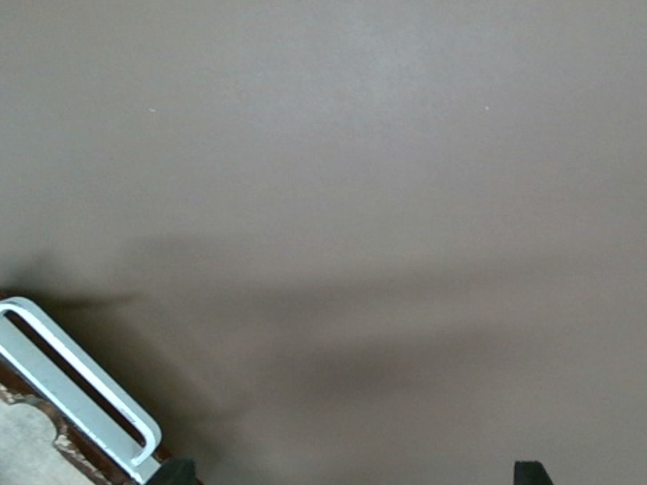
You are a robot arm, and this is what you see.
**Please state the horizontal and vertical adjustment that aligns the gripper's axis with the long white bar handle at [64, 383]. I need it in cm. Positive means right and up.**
(-26.1, -9.1)

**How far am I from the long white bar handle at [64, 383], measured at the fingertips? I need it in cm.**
39.2

